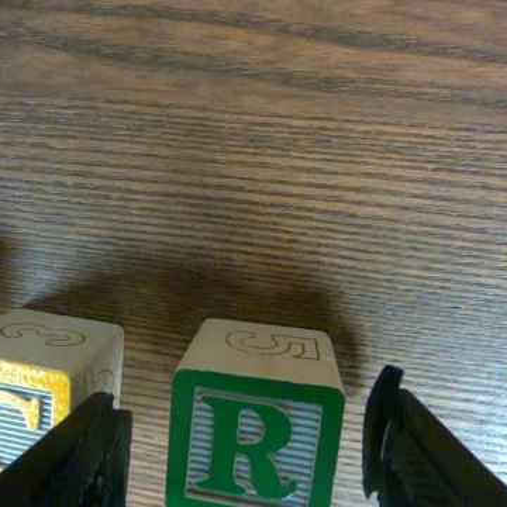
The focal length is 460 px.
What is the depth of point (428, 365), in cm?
10.5
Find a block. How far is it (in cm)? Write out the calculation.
Position in the image: (258, 393)
Edge pixels: (171, 411), (341, 422)
Apparent size = √((341 − 171)² + (422 − 411)²) = 170 px
Physical size ≈ 3.0 cm
Distance = focal length × physical size / apparent size = 460 × 3.0 / 170 = 8.1 cm
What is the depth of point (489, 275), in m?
0.101
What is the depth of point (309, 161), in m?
0.103
